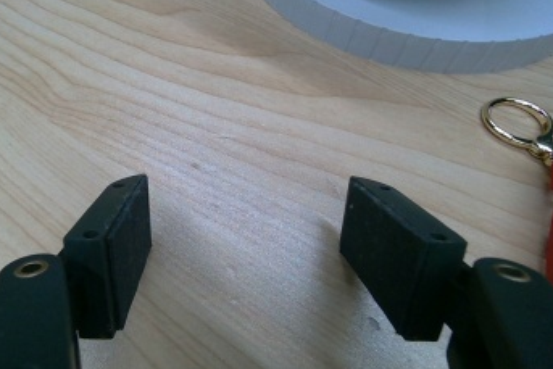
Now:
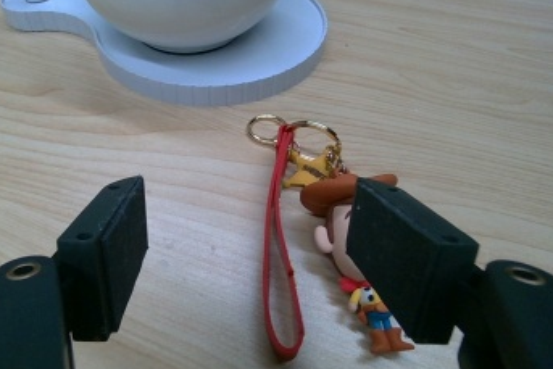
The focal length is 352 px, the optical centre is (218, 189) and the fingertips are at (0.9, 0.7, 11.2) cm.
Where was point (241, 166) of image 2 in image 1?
[480, 177]
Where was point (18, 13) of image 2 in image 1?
out of view
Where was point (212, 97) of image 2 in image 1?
[430, 57]
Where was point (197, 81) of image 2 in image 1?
[415, 28]
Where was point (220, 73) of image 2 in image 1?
[448, 21]
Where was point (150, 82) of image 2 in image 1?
[340, 19]
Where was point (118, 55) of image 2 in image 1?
out of view
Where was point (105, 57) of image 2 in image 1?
out of view
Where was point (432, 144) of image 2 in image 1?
out of view
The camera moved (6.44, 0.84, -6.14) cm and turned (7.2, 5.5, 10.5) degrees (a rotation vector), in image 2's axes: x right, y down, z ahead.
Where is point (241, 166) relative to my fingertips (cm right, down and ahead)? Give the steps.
Match in image 1: (480, 177)
Lens distortion: small
Without the rotation = (480, 177) rotated by (-7.2, -5.5, -10.5) degrees = (428, 179)
Parallax in x = 428 - 241 = 187 px
Pixels from centre = 428 - 218 = 210 px
Depth = (focal length * move right - pixels from centre * move ahead) / parallax = (352 * 6.44 - 210 * (-6.14)) / 187 = (2266.88 - (-1289.4)) / 187 = 3556.28 / 187 = 19.0 cm
Right of the camera = (x - centre x) * depth / focal length = (241 - 218) * 19.0 / 352 = 1.2 cm
Down from the camera = (y - centre y) * depth / focal length = (166 - 189) * 19.0 / 352 = -1.2 cm
Offset = (right, down, depth) - fingertips = (1.2, -1.2, 19.0) - (0.9, 0.7, 11.2) = (0.3, -1.9, 7.8) cm
Between the fingers? no
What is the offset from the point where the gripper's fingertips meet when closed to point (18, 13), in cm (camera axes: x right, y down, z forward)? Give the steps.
Match in image 1: out of view, so can't triangulate
Estimated depth: about 26.5 cm
Right of the camera: about -15.2 cm
Down from the camera: about -13.4 cm
Offset = (right, down, depth) - fingertips = (-15.2, -13.4, 26.5) - (0.9, 0.7, 11.2) = (-16.1, -14.1, 15.3) cm
Between the fingers? no
